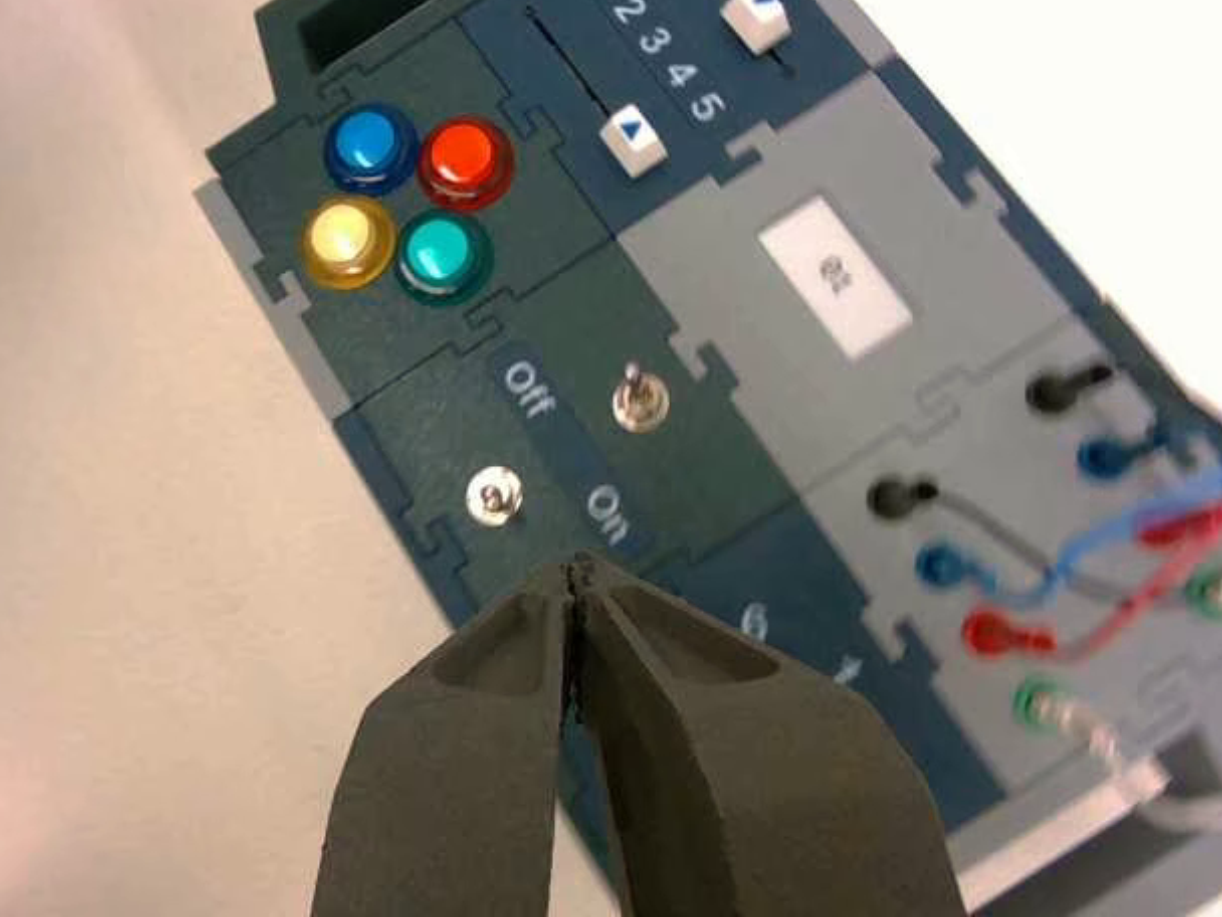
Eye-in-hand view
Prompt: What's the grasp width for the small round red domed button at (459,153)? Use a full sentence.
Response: The real width of the small round red domed button at (459,153) is roughly 1.2 inches.

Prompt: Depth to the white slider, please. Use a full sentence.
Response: In this image, the depth of the white slider is roughly 10.5 inches.

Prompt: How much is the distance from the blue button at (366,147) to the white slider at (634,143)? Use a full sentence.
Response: The actual distance between the blue button at (366,147) and the white slider is close to 3.5 inches.

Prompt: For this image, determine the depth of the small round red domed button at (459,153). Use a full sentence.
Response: Relative to the camera, the small round red domed button at (459,153) sits at a depth of 11.1 inches.

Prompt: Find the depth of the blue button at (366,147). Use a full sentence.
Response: The depth at the blue button at (366,147) is 11.3 inches.

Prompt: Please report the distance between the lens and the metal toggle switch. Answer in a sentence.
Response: The camera's distance to the metal toggle switch comes out to 10.5 inches.

